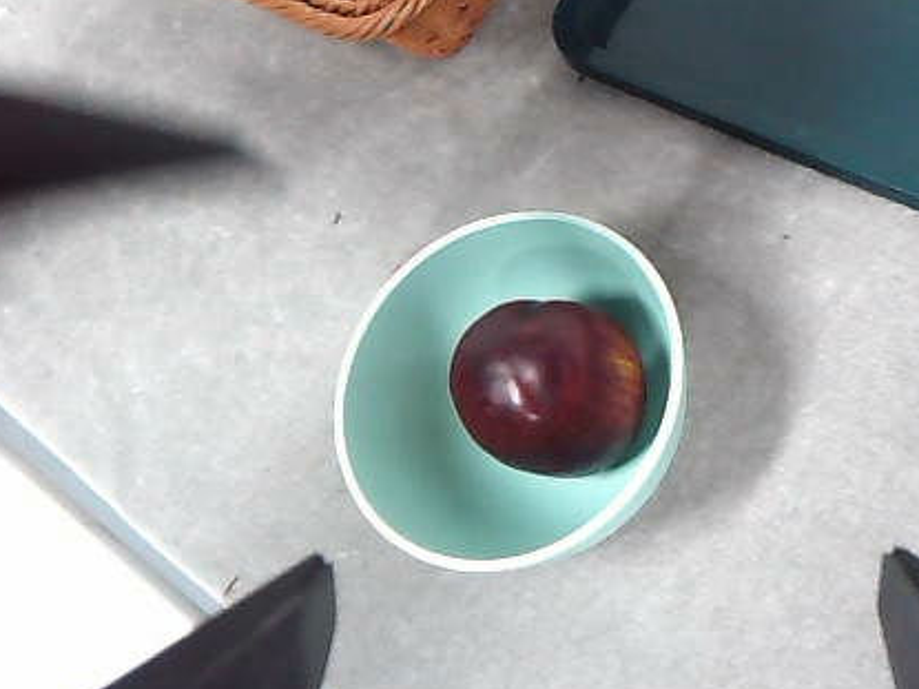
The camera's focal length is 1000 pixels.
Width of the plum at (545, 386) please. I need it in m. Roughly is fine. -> About 0.06 meters.
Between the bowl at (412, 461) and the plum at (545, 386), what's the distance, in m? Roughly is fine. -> About 0.06 meters.
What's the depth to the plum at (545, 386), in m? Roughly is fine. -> About 0.31 meters.
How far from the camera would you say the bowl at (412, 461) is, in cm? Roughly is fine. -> About 33 centimeters.
